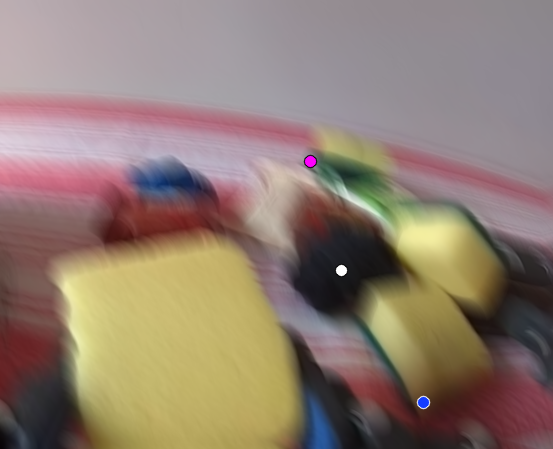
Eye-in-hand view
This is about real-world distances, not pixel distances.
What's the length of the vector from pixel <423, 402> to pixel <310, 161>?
Around 11.4 inches.
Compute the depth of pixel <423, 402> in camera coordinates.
Looks like 6.9 inches.
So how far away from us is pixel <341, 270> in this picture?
Close to 8.9 inches.
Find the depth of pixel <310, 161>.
It's 16.4 inches away.
